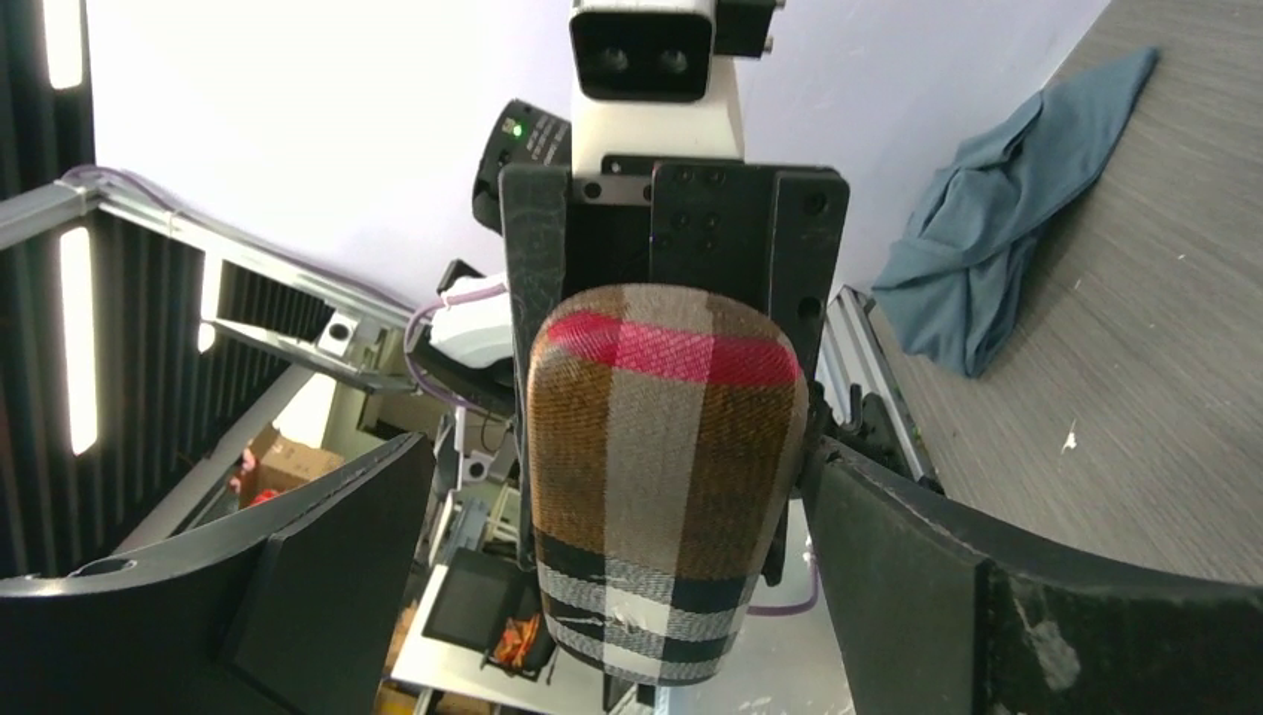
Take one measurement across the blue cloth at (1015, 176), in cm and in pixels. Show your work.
Actual span ~ 27.4 cm
Endpoints: (915, 354), (1071, 77)
Apparent span = sqrt((1071 - 915)**2 + (354 - 77)**2) = 318 px
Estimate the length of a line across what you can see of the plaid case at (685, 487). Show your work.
Actual span ~ 5.6 cm
Endpoints: (531, 472), (786, 497)
Apparent span = sqrt((786 - 531)**2 + (497 - 472)**2) = 256 px
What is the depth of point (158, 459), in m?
3.905
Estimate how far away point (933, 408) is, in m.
0.553
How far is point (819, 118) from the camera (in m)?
0.691
